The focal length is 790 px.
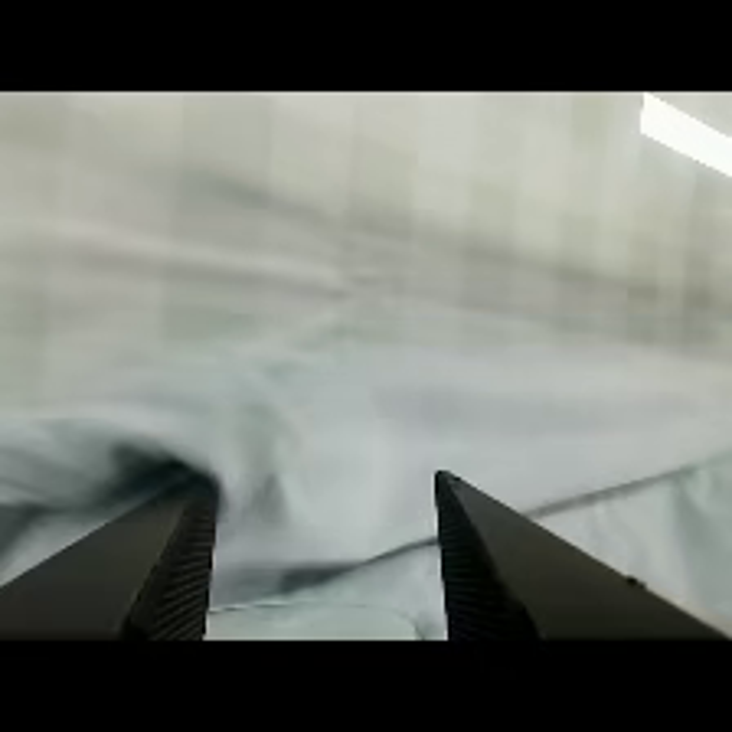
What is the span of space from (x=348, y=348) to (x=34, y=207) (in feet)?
0.433

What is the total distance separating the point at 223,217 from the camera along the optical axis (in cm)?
27.7

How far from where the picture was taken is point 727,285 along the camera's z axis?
1.791ft

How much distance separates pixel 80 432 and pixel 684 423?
40.9cm

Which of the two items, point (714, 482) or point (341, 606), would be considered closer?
point (341, 606)

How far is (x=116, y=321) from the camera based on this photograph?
252 millimetres

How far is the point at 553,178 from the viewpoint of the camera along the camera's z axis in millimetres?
405

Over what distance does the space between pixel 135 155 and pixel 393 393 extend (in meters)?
0.145

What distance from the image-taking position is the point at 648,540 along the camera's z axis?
49.7cm

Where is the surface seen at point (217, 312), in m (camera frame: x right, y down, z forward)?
(-0.044, -0.023, 0.277)

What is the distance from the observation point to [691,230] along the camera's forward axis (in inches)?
19.96

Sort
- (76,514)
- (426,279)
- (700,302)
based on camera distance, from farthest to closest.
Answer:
(700,302) → (426,279) → (76,514)

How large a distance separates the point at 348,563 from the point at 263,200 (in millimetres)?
150

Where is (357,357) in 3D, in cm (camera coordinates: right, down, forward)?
(0.7, -0.9, 32.2)

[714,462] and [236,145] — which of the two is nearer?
[236,145]

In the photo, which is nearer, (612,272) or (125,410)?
(125,410)

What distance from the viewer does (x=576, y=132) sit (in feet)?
1.368

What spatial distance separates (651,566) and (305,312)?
325mm

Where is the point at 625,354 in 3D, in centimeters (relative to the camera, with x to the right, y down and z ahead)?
(16.7, -1.4, 46.1)

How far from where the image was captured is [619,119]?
44.4 cm

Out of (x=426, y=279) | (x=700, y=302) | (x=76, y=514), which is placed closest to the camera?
(x=76, y=514)

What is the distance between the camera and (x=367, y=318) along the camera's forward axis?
1.063ft

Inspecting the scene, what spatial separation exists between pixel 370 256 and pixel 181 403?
105 mm
